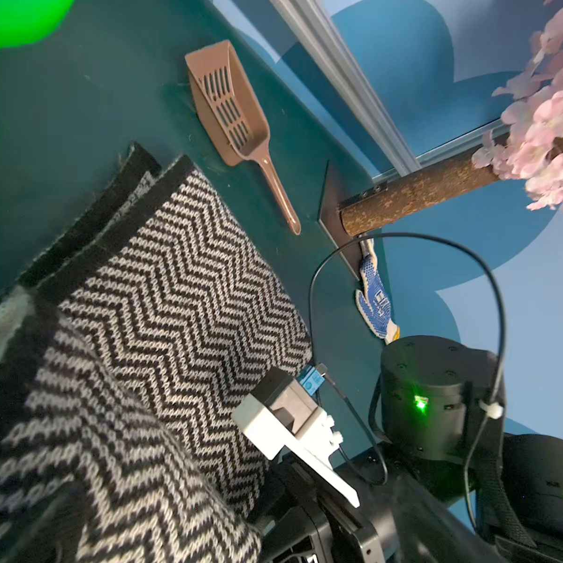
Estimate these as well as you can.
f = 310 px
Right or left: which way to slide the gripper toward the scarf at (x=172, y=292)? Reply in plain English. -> The scarf at (x=172, y=292)? left.
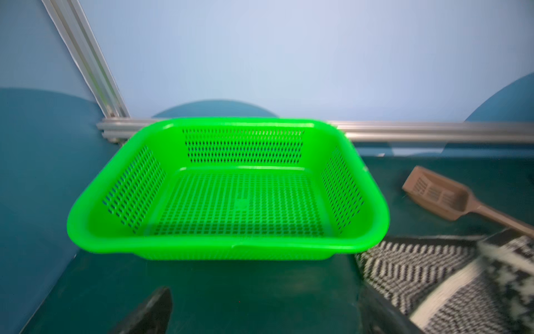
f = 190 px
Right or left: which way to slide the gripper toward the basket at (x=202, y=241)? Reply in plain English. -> The basket at (x=202, y=241)? left.
